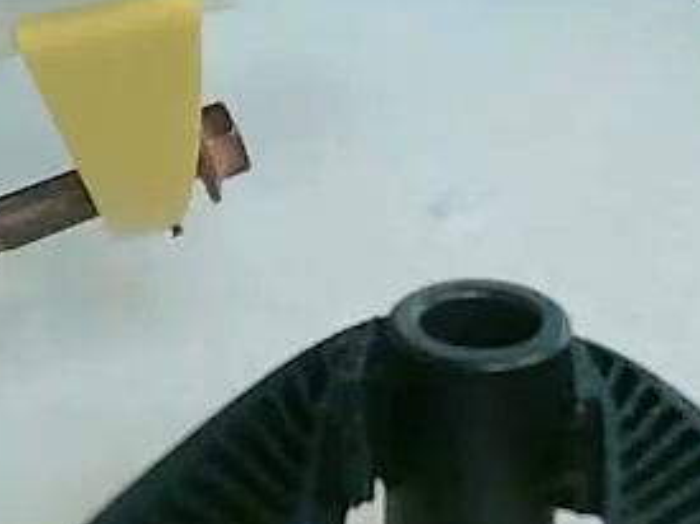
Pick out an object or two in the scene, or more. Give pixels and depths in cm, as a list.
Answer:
- sleeve (477, 454): 12.2 cm

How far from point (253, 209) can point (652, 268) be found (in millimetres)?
125

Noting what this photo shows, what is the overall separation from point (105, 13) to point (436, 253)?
0.567ft

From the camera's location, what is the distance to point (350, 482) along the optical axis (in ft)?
0.397

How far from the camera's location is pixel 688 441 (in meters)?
0.110

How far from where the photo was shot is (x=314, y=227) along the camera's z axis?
1.169 ft

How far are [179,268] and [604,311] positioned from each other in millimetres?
124

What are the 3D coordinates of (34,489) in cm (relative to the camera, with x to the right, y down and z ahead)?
(-7.3, 5.3, 28.8)

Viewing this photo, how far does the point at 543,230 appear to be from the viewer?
35.0 cm

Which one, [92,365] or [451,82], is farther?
[451,82]

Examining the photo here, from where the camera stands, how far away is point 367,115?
1.321 ft

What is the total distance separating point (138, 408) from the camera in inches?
12.05

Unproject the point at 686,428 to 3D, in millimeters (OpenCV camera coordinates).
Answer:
(33, 16, 110)

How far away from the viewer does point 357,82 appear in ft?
1.376

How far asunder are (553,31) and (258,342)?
0.667 feet

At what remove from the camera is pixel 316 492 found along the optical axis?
108mm

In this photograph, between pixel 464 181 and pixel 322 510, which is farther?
pixel 464 181

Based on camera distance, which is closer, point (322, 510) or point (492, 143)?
point (322, 510)
